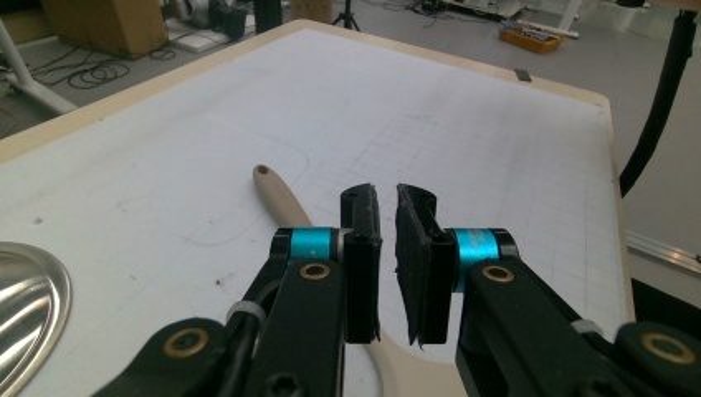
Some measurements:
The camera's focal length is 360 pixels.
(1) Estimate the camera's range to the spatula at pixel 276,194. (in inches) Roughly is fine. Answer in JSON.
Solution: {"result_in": 12}
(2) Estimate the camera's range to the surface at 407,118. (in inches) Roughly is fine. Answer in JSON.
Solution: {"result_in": 17}
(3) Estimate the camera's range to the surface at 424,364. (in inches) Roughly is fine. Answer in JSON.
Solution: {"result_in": 8}
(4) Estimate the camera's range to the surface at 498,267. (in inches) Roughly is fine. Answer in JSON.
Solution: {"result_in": 3}
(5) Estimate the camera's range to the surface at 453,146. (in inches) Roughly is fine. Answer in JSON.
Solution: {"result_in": 16}
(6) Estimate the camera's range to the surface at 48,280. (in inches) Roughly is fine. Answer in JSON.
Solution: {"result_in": 9}
